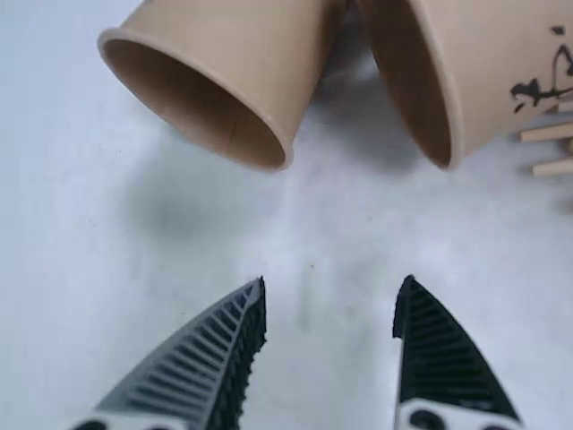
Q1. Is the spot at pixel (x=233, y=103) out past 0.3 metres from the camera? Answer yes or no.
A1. no

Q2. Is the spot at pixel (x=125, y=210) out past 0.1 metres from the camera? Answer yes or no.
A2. yes

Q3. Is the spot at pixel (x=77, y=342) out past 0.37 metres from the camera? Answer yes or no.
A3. no

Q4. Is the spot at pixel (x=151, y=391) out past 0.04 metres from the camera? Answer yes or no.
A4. yes

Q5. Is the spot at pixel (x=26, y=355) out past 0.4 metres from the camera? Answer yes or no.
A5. no

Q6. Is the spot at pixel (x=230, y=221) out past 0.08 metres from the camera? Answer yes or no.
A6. yes

